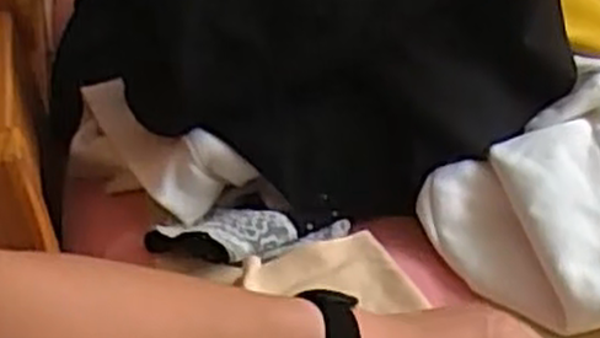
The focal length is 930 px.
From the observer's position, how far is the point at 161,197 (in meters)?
0.76

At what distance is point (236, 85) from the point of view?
28.76 inches

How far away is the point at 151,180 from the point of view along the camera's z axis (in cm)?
76.6

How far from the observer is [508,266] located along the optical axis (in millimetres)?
688

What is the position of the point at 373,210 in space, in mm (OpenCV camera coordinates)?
(60, 34, 750)

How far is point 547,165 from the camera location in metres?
0.72

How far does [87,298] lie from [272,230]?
31.6 cm

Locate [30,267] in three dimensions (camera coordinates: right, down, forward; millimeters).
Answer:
(-116, 43, 410)

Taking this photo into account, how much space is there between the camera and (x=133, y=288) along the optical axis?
1.419ft

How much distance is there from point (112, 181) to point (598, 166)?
16.08 inches

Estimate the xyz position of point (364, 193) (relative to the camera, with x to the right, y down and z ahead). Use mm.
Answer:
(52, 20, 747)

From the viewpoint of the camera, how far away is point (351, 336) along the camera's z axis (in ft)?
1.58

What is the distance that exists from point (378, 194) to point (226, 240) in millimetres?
132

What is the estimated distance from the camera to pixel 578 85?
78.1 centimetres

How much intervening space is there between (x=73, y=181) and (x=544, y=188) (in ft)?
1.37

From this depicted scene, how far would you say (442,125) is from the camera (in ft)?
2.40

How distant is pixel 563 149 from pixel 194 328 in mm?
401
